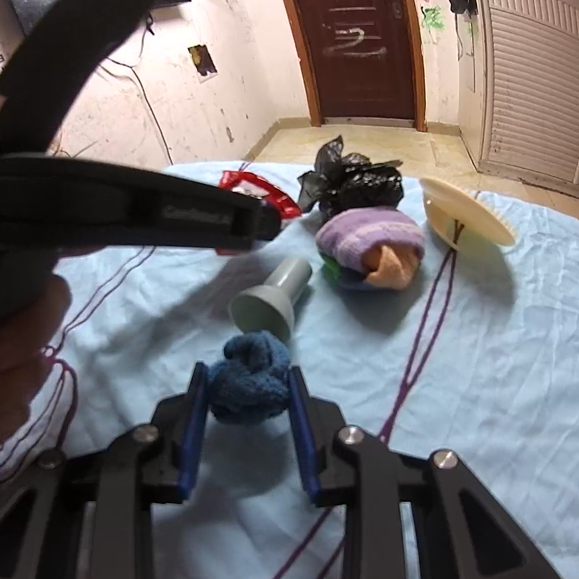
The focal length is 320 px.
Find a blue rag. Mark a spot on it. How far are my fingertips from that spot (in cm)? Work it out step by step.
Where the fingertips would meet: at (248, 388), depth: about 12.9 cm
Blue rag: at (248, 390), depth: about 10.5 cm
Ahead = object depth - fingertip depth = 10.5 - 12.9 = -2.4 cm
Right of the fingertips: about -0.1 cm
Down from the fingertips: about -0.6 cm
Straight-line distance = sqrt(ahead^2 + right^2 + down^2) = sqrt((-2.4)^2 + (-0.1)^2 + (-0.6)^2) = 2.5 cm
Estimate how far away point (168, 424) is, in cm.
8.7
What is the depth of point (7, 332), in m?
0.09
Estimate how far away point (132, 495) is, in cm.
5.6
